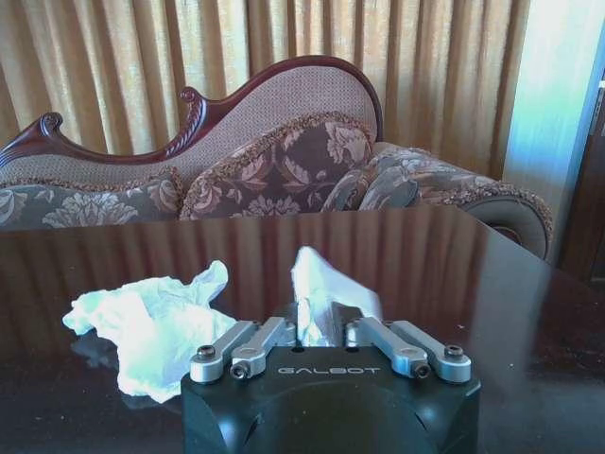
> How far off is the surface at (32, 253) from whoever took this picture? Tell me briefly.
From the viewpoint of this photo, the surface at (32, 253) is 0.38 m away.
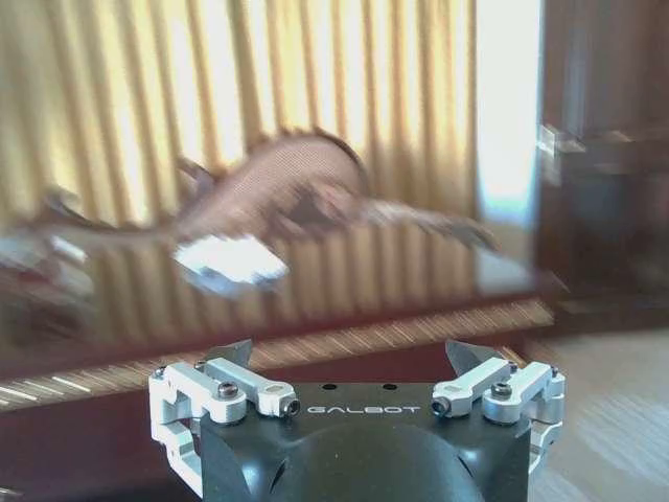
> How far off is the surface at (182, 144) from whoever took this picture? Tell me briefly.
From the viewpoint of this photo, the surface at (182, 144) is 2.30 m away.
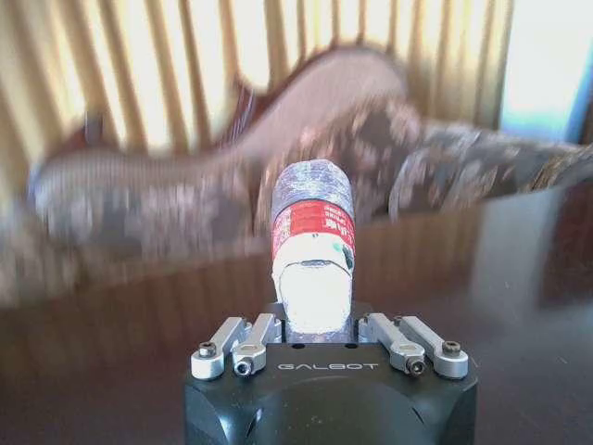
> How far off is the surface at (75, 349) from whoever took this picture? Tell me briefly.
From the viewpoint of this photo, the surface at (75, 349) is 0.30 m away.
